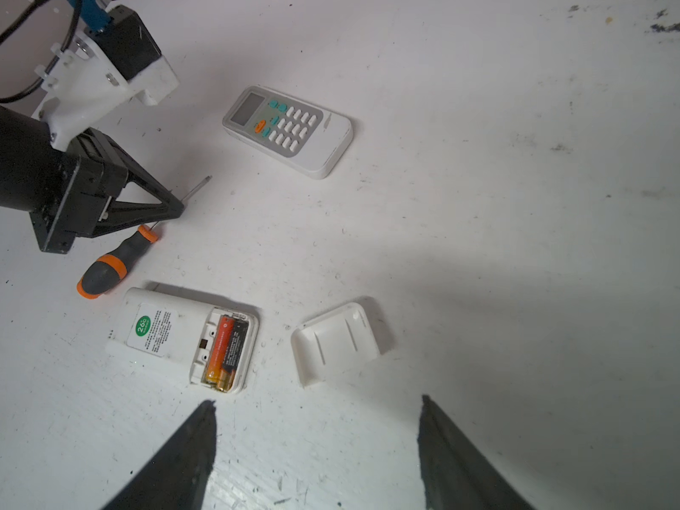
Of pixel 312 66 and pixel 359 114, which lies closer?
pixel 359 114

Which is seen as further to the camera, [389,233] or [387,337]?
[389,233]

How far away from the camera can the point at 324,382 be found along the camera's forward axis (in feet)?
0.616

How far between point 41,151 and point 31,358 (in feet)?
0.697

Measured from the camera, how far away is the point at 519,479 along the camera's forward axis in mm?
152

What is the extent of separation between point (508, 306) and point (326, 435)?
13.2cm

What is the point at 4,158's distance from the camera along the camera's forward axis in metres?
0.152

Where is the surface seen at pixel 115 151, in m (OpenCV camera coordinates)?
(-0.167, -0.072, 0.199)

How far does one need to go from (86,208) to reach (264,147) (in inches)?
5.47

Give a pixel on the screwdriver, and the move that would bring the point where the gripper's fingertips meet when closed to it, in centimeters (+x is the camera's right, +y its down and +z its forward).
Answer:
[110, 264], offset (-20.0, -4.1, 15.0)

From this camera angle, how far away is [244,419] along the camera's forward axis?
0.631 feet

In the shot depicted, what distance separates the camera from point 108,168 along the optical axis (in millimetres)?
178

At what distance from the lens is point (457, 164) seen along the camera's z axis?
0.713ft

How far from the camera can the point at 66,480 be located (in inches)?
8.17

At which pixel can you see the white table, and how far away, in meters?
(485, 221), 0.199 meters

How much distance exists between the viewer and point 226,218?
255 mm

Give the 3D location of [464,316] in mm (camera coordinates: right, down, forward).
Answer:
(75, 35, 182)

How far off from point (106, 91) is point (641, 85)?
0.357 m

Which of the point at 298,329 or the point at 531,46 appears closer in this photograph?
the point at 298,329
